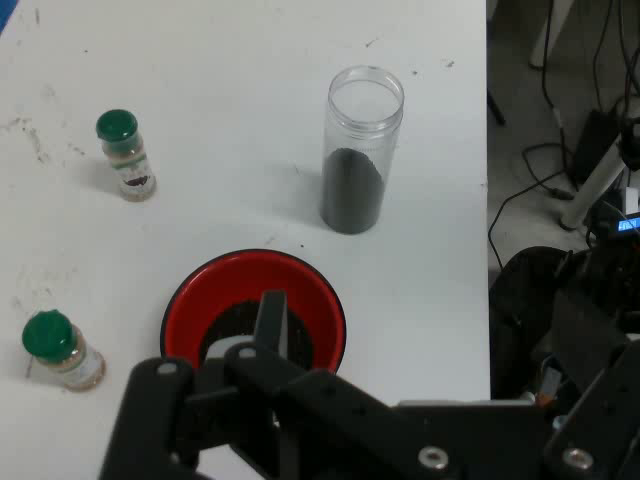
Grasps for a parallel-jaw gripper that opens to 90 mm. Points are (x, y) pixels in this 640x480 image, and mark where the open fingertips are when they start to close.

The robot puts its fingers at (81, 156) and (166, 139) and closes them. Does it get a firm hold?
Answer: Yes

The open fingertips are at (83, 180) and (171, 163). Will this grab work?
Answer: No

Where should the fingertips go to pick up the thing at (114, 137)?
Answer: [[93, 155], [154, 133]]

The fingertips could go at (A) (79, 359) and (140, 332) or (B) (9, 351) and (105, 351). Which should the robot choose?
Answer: B

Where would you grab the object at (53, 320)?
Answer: [[30, 372], [87, 316]]

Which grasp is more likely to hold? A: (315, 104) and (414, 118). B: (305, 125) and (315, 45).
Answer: A

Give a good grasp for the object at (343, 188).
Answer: [[314, 112], [413, 124]]

